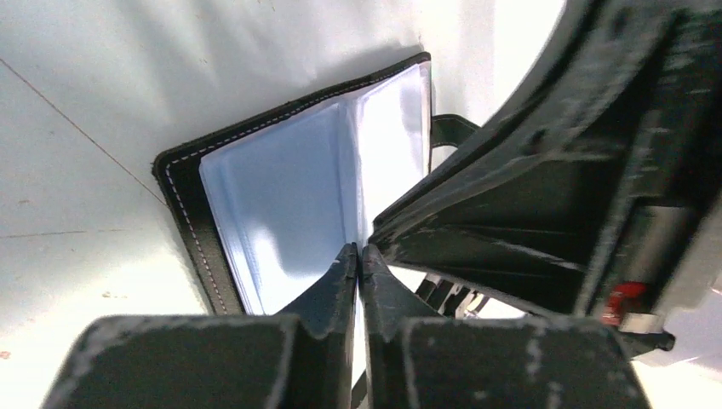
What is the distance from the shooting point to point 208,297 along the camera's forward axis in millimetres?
137

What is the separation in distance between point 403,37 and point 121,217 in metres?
0.15

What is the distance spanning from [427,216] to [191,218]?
80 millimetres

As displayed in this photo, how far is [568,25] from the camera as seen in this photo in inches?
4.28

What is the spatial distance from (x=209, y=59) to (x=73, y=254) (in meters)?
0.07

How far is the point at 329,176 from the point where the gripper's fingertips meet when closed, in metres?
0.04

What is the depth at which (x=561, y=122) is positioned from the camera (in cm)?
9.2

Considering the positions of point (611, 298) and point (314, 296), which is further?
point (611, 298)

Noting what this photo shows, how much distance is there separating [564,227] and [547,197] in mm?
14

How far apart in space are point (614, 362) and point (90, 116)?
11.8 centimetres

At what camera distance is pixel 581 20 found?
0.10 m

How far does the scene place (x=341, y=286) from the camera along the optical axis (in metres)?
0.10

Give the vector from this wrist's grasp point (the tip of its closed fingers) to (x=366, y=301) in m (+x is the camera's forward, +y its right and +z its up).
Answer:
(-0.061, 0.002, -0.004)

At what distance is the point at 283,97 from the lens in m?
0.14

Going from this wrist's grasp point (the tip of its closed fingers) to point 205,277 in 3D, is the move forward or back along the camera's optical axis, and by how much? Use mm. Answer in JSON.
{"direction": "back", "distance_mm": 19}

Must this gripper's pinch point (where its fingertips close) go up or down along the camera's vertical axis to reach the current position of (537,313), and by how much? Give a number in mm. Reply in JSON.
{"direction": "down", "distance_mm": 19}

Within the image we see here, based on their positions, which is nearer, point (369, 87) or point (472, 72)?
point (369, 87)

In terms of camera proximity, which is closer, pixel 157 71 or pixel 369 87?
pixel 157 71

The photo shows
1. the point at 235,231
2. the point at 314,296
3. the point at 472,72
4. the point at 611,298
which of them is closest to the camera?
the point at 314,296

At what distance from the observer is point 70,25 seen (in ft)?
0.28

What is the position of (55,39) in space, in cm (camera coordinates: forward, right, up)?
(8.5, -7.2, 3.9)

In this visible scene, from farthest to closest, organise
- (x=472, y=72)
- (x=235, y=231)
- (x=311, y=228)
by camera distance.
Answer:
(x=472, y=72) → (x=311, y=228) → (x=235, y=231)

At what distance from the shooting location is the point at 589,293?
0.377ft

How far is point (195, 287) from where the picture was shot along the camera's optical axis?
0.13m

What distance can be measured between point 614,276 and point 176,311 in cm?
14.4

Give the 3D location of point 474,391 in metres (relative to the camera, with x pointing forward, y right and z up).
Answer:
(0.030, 0.009, -0.015)

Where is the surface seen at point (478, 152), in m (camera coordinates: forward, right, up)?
(0.128, 0.040, 0.018)
